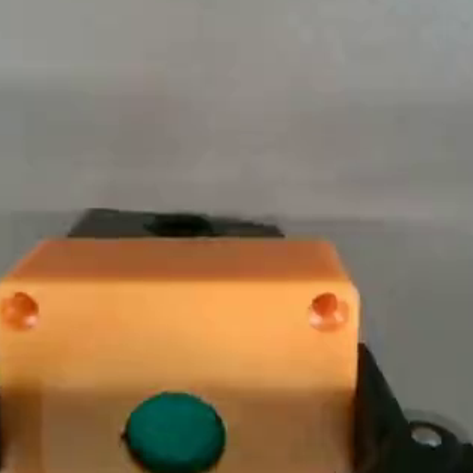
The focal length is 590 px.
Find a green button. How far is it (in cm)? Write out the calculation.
Position in the image: (173, 431)
Edge pixels: (143, 402), (209, 468)
Size in pixels = sqrt((209 - 143)^2 + (468 - 402)^2) = 93 px
Physical size: about 2.0 cm
Distance = focal length * physical size / size in pixels = 590 * 2.0 / 93 = 12.7 cm
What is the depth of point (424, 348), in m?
0.207
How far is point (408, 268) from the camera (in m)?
0.202
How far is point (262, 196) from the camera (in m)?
0.198
